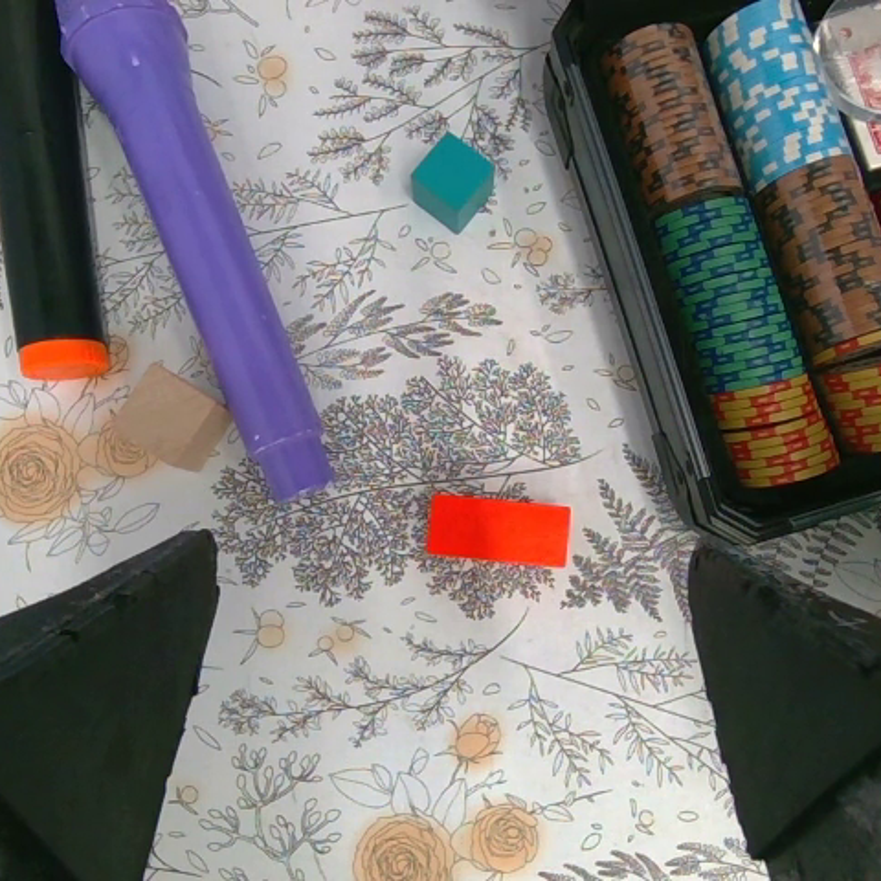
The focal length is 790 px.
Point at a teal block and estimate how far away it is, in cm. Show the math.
Position in the image: (454, 178)
Endpoints: (429, 212), (477, 151)
Size in the image = sqrt((477 - 429)^2 + (212 - 151)^2) = 78 px
Actual size ≈ 3.1 cm
Depth = focal length * actual size / size in the image = 790 * 3.1 / 78 = 31.4 cm
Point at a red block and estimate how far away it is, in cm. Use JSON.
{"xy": [500, 529], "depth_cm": 30.6}
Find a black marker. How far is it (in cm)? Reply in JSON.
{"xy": [33, 184], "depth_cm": 31.1}
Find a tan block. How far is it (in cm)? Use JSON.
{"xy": [169, 413], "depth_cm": 29.8}
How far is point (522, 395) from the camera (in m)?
0.33
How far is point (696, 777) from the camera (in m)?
0.31
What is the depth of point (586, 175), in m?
0.31
